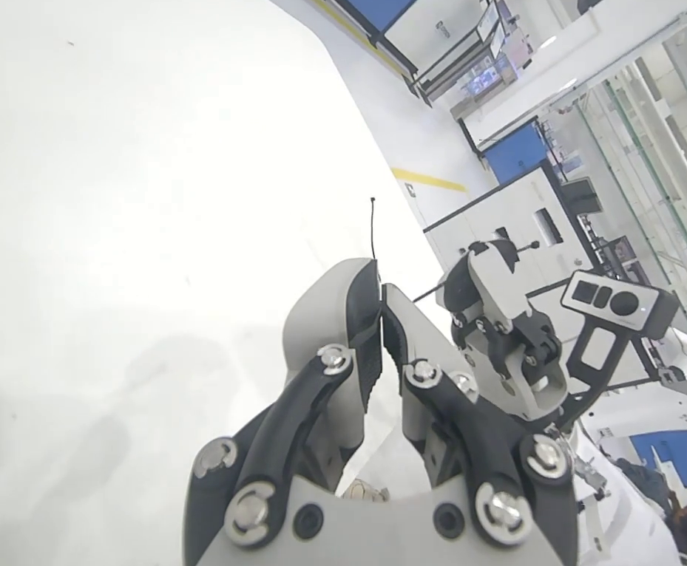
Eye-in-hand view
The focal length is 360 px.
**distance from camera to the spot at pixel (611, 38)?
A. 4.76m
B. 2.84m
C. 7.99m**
B

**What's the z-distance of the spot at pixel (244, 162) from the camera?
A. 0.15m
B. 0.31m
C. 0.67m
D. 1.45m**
B

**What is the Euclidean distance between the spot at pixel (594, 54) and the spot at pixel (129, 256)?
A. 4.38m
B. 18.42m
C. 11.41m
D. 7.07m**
A

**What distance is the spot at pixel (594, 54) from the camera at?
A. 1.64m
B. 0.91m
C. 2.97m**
C

